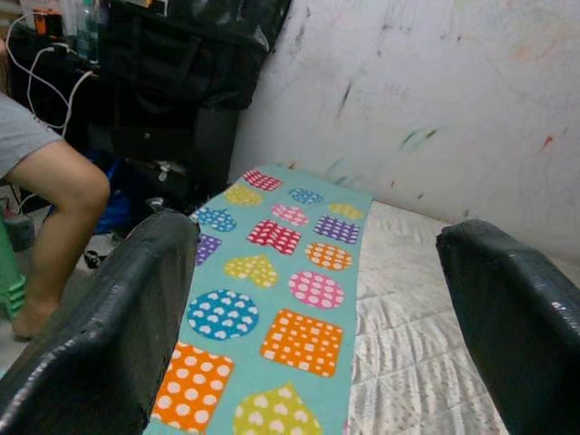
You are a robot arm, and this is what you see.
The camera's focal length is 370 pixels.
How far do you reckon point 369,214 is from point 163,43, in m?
0.807

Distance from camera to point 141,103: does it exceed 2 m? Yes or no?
No.

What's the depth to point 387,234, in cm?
111.7

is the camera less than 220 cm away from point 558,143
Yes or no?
Yes.

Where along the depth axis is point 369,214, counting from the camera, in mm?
1226

